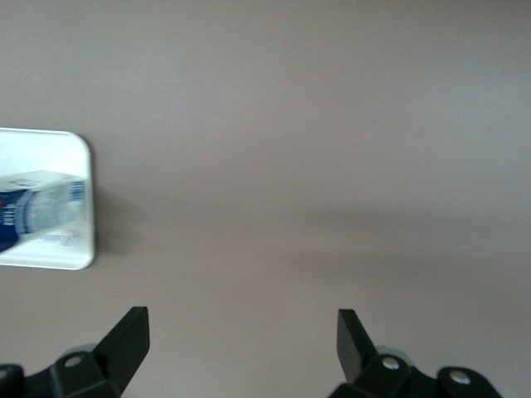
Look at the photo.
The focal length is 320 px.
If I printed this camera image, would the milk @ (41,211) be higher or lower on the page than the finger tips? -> The milk @ (41,211) is higher in the camera image.
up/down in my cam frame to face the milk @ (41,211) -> In the picture, up.
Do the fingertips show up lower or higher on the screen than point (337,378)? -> In the frame, the fingertips appear higher than point (337,378).
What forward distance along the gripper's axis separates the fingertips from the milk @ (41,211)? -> 259 millimetres in the pointing direction.
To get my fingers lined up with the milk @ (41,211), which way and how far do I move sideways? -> 283 millimetres to the left to line up with the milk @ (41,211).
